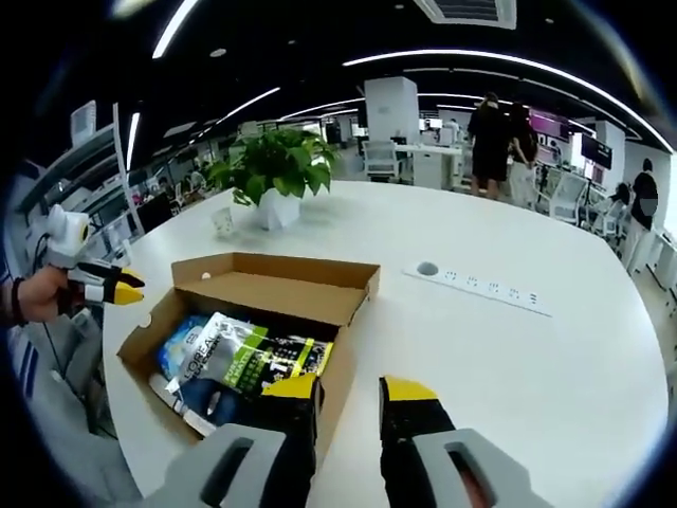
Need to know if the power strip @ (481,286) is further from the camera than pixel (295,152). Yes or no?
No
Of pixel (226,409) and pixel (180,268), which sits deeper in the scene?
Pixel (180,268)
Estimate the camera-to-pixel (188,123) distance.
139.1 in
